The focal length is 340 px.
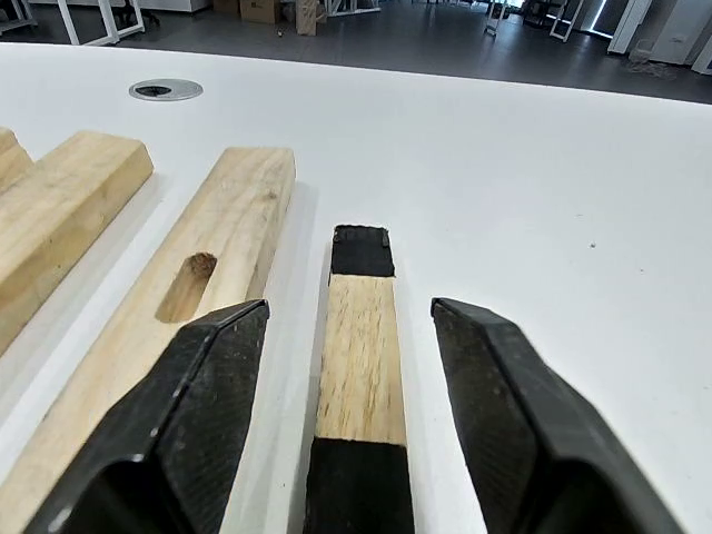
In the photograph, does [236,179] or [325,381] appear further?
[236,179]

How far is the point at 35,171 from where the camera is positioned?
0.482ft

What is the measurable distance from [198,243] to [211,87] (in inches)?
9.66

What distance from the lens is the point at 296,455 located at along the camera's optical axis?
99mm

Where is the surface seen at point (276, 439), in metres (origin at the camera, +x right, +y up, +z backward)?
(-0.023, -0.045, -0.101)

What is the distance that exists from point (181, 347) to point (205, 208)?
0.300ft

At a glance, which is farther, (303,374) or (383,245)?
(383,245)

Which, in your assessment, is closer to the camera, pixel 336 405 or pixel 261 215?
pixel 336 405

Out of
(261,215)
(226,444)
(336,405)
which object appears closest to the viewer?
(226,444)

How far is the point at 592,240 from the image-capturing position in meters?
0.19

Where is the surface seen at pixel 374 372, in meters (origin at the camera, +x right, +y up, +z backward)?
(0.007, -0.027, -0.108)

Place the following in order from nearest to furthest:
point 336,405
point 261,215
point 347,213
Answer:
point 336,405 → point 261,215 → point 347,213

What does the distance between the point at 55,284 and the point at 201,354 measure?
0.11 m

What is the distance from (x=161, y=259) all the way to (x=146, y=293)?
15mm

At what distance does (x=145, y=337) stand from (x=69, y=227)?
0.234 feet

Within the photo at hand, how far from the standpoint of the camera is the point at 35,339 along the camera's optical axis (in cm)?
11.6

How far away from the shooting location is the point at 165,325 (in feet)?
0.35

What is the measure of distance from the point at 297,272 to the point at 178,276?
0.05m

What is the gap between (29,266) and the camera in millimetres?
120

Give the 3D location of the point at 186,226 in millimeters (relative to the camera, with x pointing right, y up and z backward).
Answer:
(-66, 25, -134)

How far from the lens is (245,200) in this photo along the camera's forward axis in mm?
145

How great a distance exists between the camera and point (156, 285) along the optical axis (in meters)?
0.12

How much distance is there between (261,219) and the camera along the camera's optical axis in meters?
0.14
